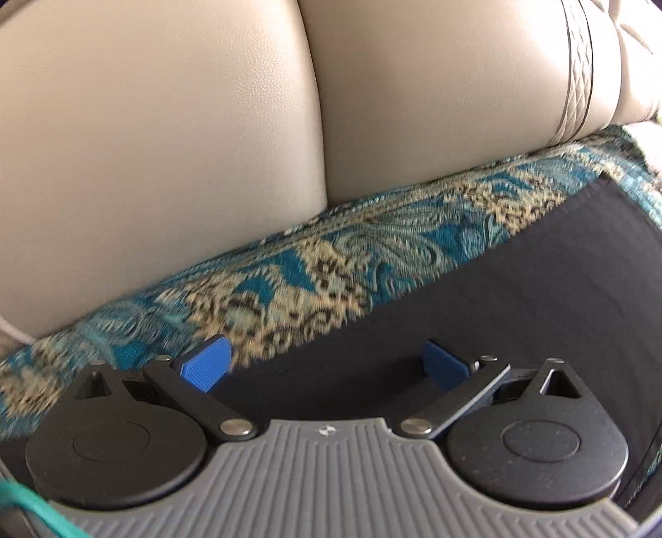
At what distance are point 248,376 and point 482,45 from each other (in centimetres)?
31.8

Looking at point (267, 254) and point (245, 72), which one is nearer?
point (245, 72)

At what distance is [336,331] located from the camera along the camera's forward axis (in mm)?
180

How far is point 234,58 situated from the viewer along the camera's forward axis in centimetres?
15.9

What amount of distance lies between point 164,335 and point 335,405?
124mm

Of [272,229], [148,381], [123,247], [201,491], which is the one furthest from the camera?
[272,229]

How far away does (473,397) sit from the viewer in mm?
67

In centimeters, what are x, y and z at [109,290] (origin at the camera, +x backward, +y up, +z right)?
(-20.0, -2.0, -17.0)

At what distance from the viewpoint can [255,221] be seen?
237mm

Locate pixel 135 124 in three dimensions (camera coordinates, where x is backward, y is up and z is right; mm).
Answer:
(-150, 86, -117)

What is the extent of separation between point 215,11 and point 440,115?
0.20 m

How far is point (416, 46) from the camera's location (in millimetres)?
193

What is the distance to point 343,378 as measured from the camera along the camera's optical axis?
162 millimetres

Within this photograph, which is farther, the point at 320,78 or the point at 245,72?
the point at 320,78

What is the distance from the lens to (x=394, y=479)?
1.68 inches

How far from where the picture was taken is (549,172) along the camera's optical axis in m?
0.27

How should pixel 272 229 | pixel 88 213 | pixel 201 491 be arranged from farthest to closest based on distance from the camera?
1. pixel 272 229
2. pixel 88 213
3. pixel 201 491

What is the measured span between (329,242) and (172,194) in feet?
0.39

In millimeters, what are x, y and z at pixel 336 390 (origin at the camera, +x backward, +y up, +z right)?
(-159, -67, 5)

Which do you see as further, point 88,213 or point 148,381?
point 88,213

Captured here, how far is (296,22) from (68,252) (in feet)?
0.76

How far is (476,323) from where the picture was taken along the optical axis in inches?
6.78

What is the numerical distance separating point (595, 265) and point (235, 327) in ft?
0.92
